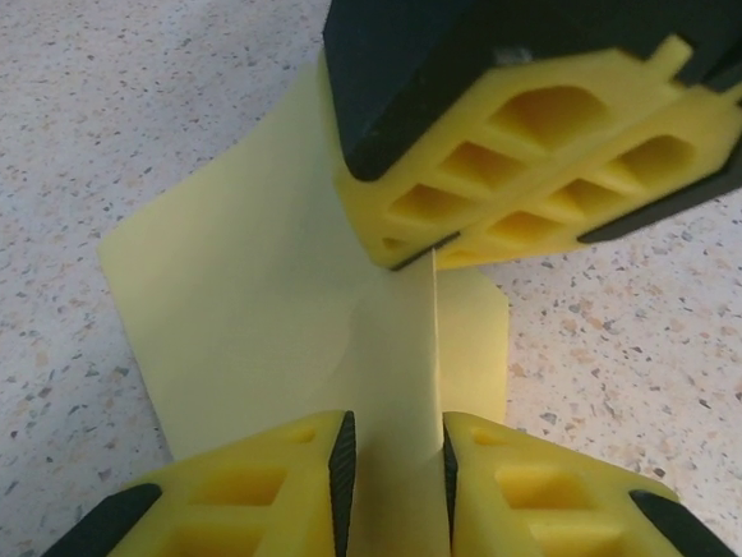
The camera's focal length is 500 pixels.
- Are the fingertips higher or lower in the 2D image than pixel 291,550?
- Higher
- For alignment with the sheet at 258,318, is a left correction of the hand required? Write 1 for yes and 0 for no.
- 1
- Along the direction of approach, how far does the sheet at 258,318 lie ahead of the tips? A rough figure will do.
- Approx. 5 cm
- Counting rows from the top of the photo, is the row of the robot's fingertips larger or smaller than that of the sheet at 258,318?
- Larger
